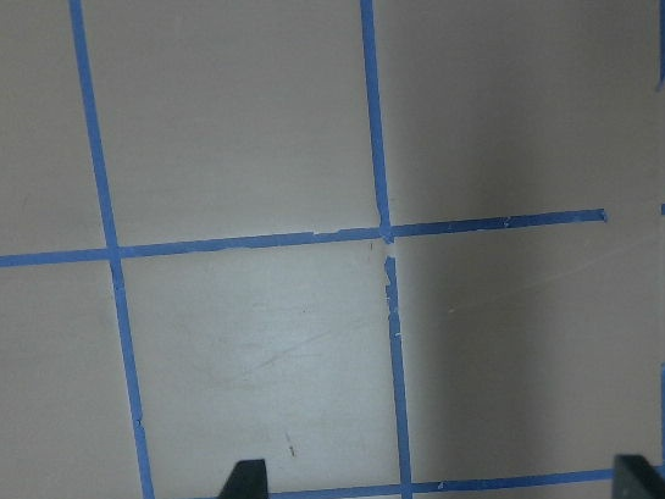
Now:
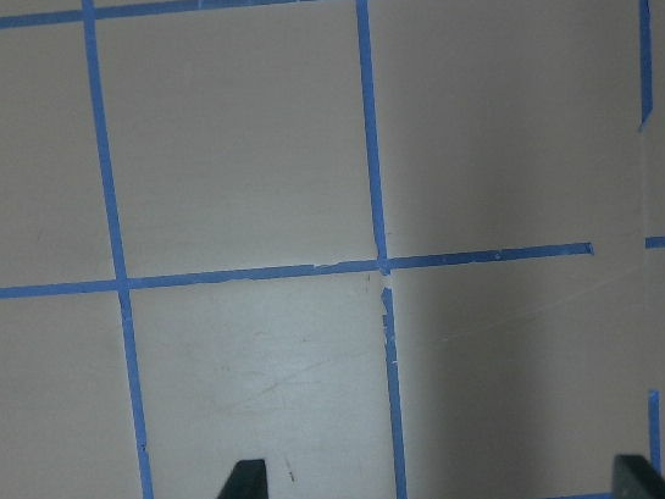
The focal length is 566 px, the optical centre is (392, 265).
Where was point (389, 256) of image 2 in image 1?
[393, 224]
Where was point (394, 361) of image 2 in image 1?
[398, 333]
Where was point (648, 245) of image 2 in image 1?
[664, 212]
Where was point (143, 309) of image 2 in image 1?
[136, 279]
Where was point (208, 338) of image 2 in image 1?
[203, 309]
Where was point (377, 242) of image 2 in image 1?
[380, 208]
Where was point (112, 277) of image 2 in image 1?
[103, 245]
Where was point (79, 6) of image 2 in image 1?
out of view
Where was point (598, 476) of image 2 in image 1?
[609, 452]
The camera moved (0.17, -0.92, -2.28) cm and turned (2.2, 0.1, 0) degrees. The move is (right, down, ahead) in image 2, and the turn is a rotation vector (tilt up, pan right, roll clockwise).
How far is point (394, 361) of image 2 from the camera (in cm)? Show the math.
Same point in image 1: (398, 333)
Lens distortion: small
Corrected for the turn = (398, 333) rotated by (-2.2, -0.1, 0) degrees = (397, 355)
Shift in y = 355 - 361 = -6 px, too small to triangulate
Estimated depth ≈ 52.3 cm
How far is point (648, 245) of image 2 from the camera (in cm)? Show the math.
Same point in image 1: (664, 212)
Lens distortion: small
Corrected for the turn = (664, 212) rotated by (-2.2, -0.1, 0) degrees = (662, 234)
Shift in x = 662 - 648 = 14 px
Pixels from centre = 662 - 392 = 270 px
Depth = (focal length · move right - pixels from centre · move ahead) / shift = (566 · 0.17 - 270 · (-2.28)) / 14 = (96.22 - (-615.6)) / 14 = 711.82 / 14 = 50.8 cm
